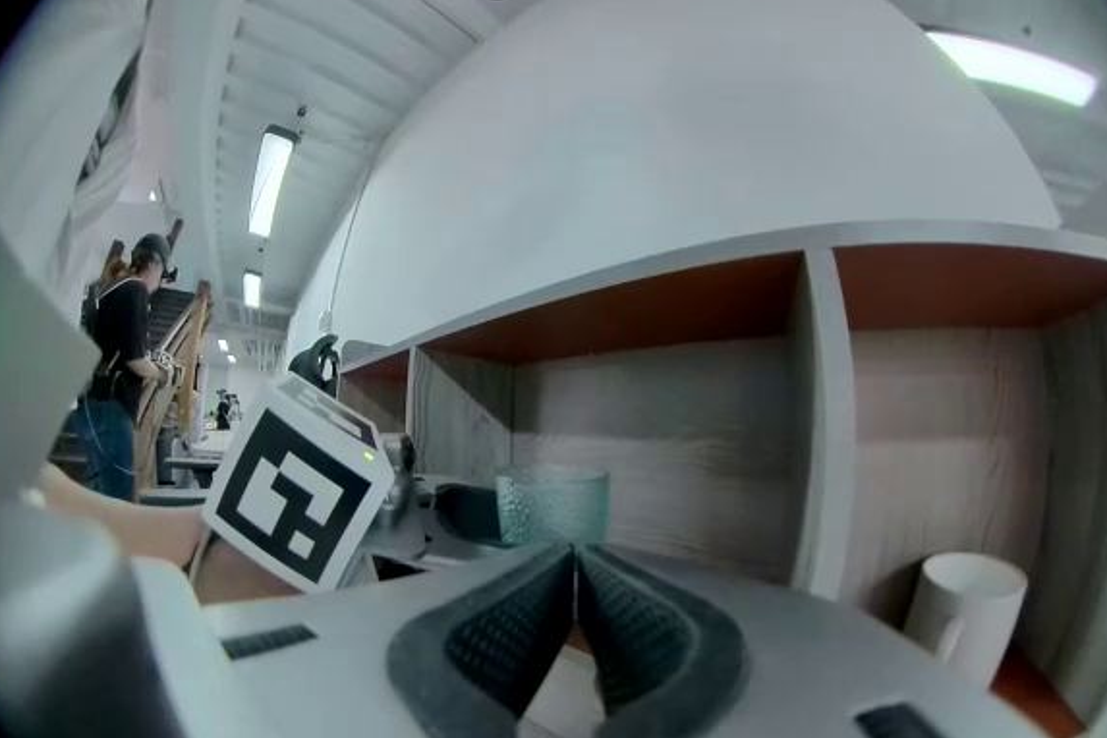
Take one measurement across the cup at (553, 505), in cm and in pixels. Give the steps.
True size ≈ 6.4 cm
Opposite edges: (497, 505), (607, 505)
Size in pixels = 607 - 497 = 110 px
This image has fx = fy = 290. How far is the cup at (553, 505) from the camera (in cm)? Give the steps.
Depth = focal length · true size / size in pixels = 290 · 6.4 / 110 = 16.9 cm
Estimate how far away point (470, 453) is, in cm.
30.5
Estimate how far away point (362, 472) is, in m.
0.09
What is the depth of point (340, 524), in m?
0.08
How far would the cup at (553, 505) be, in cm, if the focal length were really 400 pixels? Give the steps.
Depth = focal length · true size / size in pixels = 400 · 6.4 / 110 = 23.3 cm
